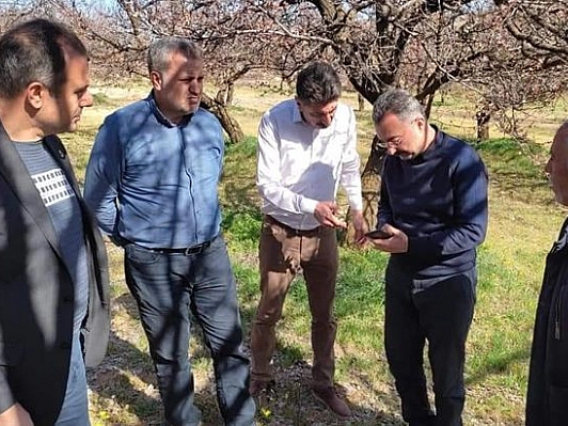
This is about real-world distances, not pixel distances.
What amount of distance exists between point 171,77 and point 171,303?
0.96m

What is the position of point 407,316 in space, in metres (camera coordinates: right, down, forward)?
(0.54, 0.46, 2.90)

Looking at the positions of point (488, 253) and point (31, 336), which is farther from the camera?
point (488, 253)

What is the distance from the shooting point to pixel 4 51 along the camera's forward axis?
5.50 feet

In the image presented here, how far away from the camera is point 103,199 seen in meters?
2.79

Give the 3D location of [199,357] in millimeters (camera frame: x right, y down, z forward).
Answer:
(-525, 894, 4147)

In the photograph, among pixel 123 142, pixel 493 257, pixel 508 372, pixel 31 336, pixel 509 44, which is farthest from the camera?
pixel 493 257

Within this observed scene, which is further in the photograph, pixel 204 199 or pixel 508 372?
pixel 508 372

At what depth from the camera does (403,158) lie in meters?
2.77

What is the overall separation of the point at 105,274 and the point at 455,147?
146cm

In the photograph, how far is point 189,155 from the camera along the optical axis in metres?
2.80

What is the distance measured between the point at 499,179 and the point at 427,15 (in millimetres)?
8415

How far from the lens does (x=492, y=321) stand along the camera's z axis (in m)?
4.78

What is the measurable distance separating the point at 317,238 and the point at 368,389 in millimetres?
1067

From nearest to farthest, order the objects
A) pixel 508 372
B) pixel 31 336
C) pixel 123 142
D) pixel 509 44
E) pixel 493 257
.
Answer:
pixel 31 336 → pixel 123 142 → pixel 508 372 → pixel 509 44 → pixel 493 257

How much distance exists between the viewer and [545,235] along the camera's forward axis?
8.19m

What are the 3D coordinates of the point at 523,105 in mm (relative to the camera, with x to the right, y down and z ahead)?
(1770, -797, 4826)

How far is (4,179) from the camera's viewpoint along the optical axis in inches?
64.8

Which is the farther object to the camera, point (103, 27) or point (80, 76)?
point (103, 27)

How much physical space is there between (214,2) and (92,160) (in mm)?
2874

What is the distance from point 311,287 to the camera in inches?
135

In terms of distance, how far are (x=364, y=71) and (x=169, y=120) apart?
88.7 inches

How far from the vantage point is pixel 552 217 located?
9294 millimetres
